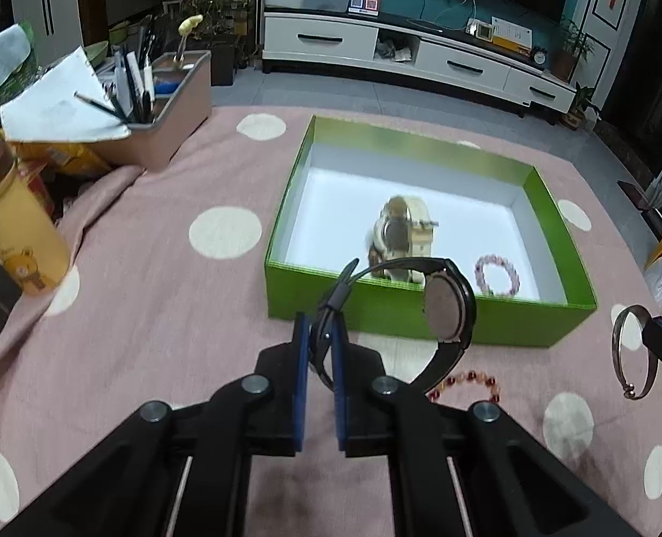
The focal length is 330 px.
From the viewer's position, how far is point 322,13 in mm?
1296

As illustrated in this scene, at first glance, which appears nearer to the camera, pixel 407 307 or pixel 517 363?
pixel 407 307

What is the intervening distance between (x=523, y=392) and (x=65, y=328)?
0.403m

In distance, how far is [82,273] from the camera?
0.249 m

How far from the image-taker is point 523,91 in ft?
5.198

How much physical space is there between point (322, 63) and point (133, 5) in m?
2.292

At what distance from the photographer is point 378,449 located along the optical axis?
0.222 feet

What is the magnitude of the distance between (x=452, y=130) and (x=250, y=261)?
0.410m

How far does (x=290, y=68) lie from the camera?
159.9 cm

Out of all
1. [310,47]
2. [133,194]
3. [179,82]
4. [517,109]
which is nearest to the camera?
[133,194]

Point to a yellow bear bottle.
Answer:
[18,224]

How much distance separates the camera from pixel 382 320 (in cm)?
24.3

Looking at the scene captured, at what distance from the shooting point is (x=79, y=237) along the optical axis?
0.863 feet

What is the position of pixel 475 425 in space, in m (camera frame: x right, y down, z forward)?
(0.032, 0.036, 0.063)

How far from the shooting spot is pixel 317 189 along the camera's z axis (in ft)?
1.177

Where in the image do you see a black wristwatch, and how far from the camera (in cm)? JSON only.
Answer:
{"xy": [446, 310], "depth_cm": 12.6}

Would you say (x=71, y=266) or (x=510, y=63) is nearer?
(x=71, y=266)

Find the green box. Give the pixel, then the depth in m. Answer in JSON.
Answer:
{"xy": [404, 321], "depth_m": 0.242}

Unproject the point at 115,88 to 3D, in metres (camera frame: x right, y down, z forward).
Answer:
(-0.265, -0.216, 0.295)

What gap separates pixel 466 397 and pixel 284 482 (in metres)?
0.153
